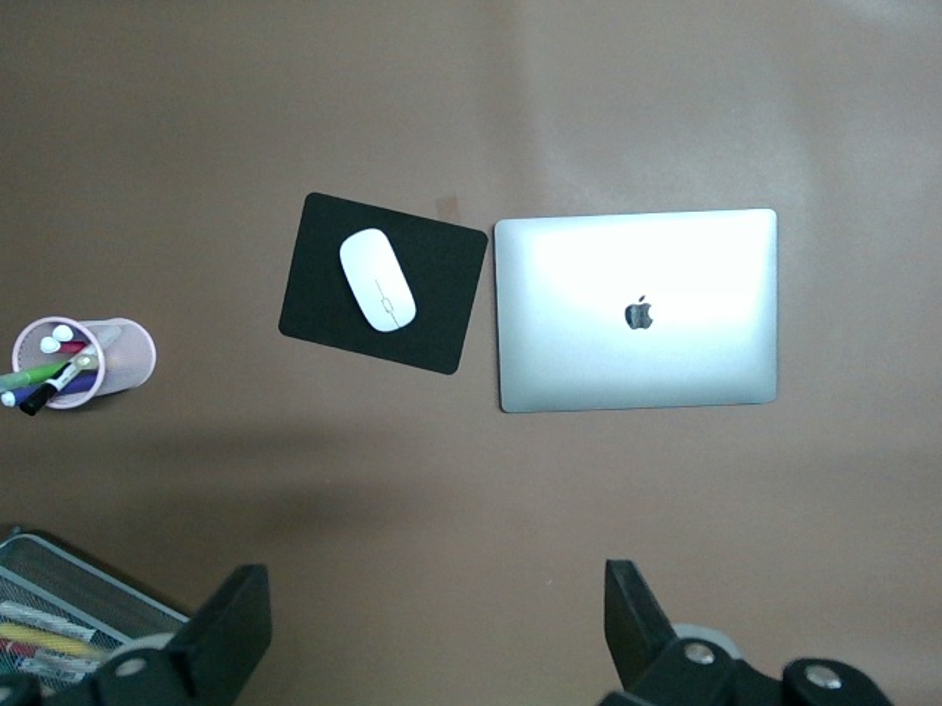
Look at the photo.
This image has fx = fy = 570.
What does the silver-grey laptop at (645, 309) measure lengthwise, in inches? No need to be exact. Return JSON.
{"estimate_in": 12}
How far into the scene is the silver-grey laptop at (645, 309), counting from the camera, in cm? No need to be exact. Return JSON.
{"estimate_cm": 62}
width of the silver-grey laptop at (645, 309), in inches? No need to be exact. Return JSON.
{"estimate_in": 8}
